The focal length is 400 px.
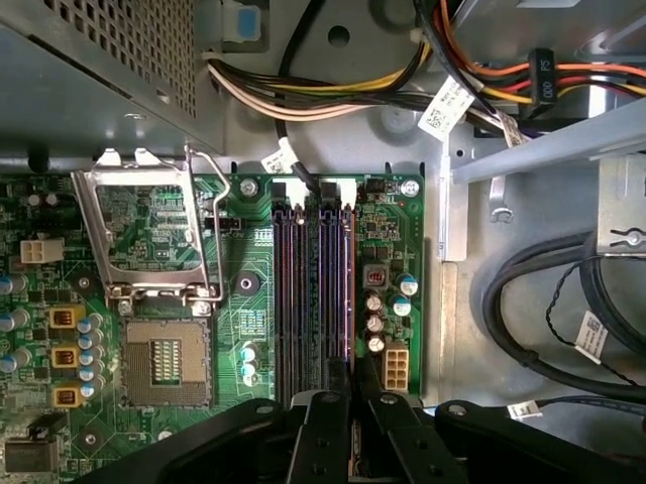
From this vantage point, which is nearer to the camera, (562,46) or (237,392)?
(562,46)

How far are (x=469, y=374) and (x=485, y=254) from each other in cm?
6.1

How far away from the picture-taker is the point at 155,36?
0.11 meters

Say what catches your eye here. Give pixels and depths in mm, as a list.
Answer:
- ram (350, 292): 170 mm
- open processor socket (166, 358): 185 mm

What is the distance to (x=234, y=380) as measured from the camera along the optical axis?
186 mm

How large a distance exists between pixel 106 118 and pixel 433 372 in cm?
17.5

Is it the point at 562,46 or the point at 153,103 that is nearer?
the point at 153,103

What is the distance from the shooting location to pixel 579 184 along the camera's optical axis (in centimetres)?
19.2

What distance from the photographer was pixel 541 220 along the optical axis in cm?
19.4

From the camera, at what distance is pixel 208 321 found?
0.596ft

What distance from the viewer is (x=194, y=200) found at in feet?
0.51

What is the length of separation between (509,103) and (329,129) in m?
0.08

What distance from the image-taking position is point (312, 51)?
184 millimetres

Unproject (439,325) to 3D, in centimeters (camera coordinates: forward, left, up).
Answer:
(19.6, -5.7, -3.9)

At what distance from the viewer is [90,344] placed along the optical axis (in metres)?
0.18

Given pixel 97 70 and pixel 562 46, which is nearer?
pixel 97 70

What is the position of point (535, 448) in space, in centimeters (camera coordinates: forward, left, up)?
(8.7, -4.7, -4.5)

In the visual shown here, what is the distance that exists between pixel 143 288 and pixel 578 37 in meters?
0.20
